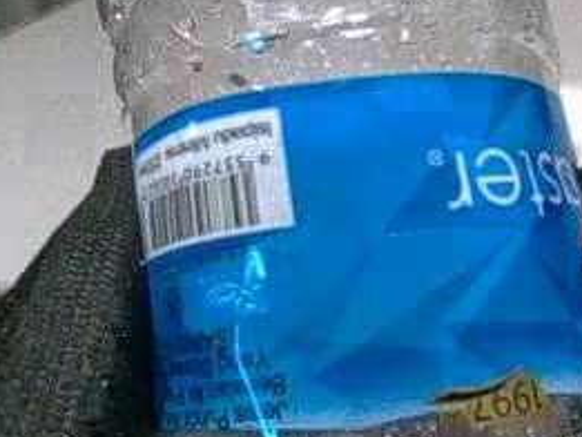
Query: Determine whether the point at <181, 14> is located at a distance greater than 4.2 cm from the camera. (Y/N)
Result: Y
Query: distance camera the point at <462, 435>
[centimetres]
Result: Maybe 7.0 cm.
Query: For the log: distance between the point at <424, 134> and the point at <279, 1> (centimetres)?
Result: Approximately 1.7 cm.
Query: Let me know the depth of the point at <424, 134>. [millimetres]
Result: That's 70 mm.
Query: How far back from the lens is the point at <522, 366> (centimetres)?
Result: About 7.1 cm from the camera.
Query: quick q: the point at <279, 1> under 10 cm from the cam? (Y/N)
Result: Y
